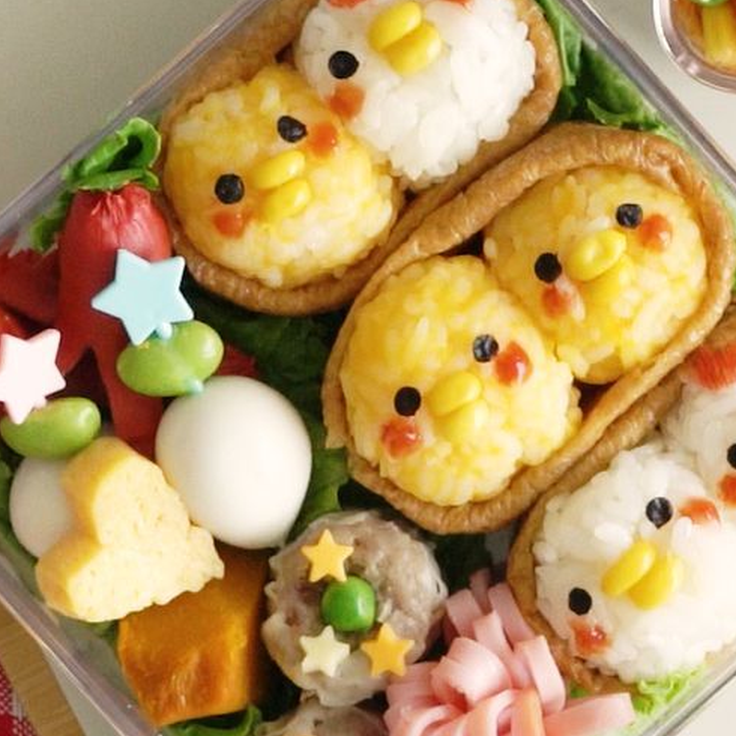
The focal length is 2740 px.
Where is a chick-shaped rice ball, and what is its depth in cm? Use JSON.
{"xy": [452, 385], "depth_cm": 41.4}
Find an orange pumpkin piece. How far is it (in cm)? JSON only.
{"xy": [200, 646], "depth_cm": 41.8}
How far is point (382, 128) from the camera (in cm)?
42.3
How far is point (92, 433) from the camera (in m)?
0.417
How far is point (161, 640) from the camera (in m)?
0.419
